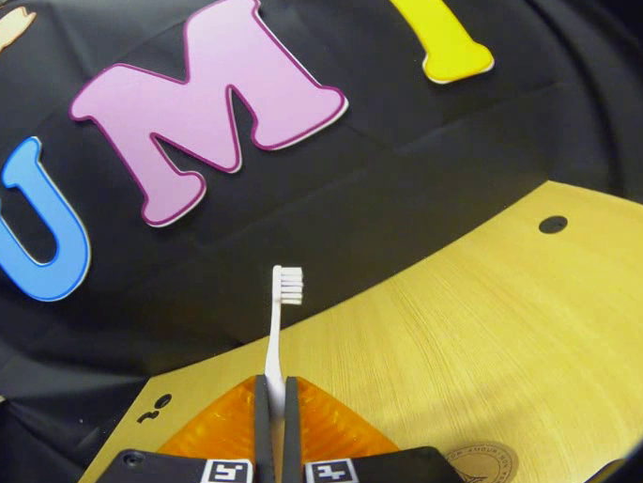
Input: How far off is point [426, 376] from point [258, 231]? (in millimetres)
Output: 333
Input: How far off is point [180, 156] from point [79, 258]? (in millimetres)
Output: 280
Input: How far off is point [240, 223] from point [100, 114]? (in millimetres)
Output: 298
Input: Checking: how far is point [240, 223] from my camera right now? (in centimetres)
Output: 44.8
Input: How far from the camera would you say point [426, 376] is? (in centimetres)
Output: 29.8
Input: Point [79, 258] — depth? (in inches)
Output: 15.7
